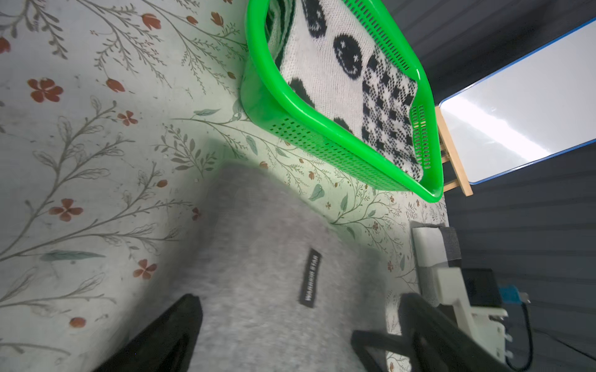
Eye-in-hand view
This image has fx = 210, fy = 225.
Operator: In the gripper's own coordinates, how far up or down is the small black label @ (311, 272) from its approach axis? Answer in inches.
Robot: down 2.9 in
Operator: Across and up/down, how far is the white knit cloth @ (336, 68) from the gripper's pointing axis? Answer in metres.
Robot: right 0.053 m, then up 0.092 m
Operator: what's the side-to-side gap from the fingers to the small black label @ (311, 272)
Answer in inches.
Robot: right 0.5 in
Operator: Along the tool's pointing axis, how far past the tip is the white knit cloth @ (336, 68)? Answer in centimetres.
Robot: 26.0 cm
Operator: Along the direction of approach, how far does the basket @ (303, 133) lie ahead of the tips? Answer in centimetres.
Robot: 16.4 cm
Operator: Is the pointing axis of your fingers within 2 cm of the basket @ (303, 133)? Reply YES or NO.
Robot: NO
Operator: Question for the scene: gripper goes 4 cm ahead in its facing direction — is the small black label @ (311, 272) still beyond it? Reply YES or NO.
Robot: YES
